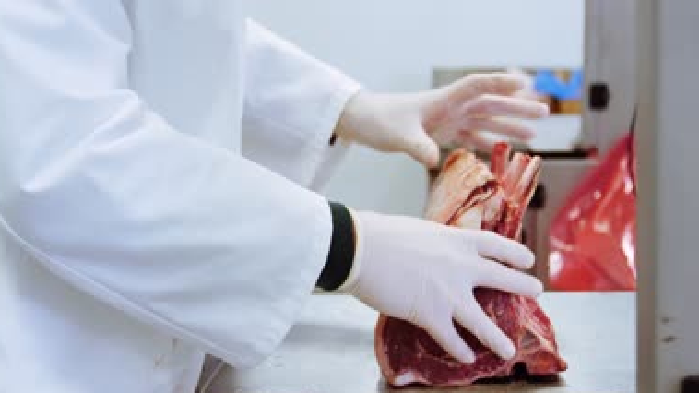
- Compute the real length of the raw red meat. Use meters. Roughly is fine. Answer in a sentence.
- Judging from the image, the raw red meat is about 0.2 m long.
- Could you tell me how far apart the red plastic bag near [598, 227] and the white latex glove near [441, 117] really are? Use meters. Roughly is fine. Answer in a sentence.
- Between the red plastic bag near [598, 227] and the white latex glove near [441, 117], the distance is 0.7 m.
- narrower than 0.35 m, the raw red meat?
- yes
